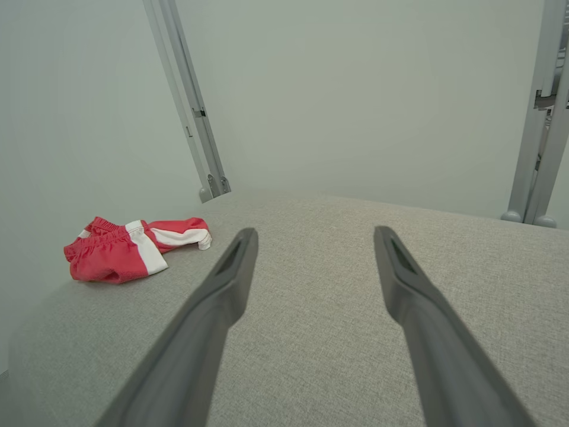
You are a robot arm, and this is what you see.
1. How far is the surface at x=112, y=43 from me, looking through this camera?
A. 795 millimetres
B. 2677 millimetres
C. 1459 millimetres
D. 4911 millimetres
A.
2. For this image, determine the depth of the garment @ x=124, y=251.
A. 643 millimetres
B. 443 millimetres
B.
3. For this image, determine the depth of the surface at x=6, y=59.
A. 1258 millimetres
B. 640 millimetres
B.
4. How far back from the lens is the surface at x=329, y=75?
A. 1938 millimetres
B. 465 millimetres
C. 748 millimetres
D. 1204 millimetres
C.
5. I need the actual distance from the surface at x=192, y=313 to the surface at x=329, y=75, not the on-screen one.
A. 2450 millimetres
B. 4322 millimetres
C. 1389 millimetres
D. 787 millimetres
D.
